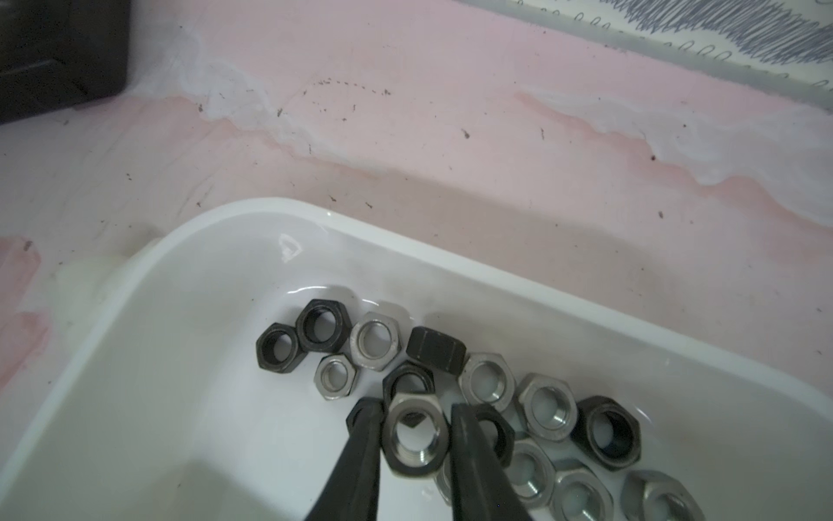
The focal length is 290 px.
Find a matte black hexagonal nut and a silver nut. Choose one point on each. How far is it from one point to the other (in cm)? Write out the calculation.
Matte black hexagonal nut: pixel (276, 364), depth ~ 13.9 cm
Silver nut: pixel (478, 361), depth ~ 13.4 cm
Difference in the image plane ~ 9.5 cm
Depth difference = 13.9 - 13.4 = 0.5 cm
Straight-line distance = sqrt(difference in the image plane**2 + depth difference**2) = sqrt(9.5**2 + 0.5**2) = 9.5 cm
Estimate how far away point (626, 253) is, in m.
0.162
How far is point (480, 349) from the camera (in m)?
0.146
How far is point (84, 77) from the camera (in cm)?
19.2
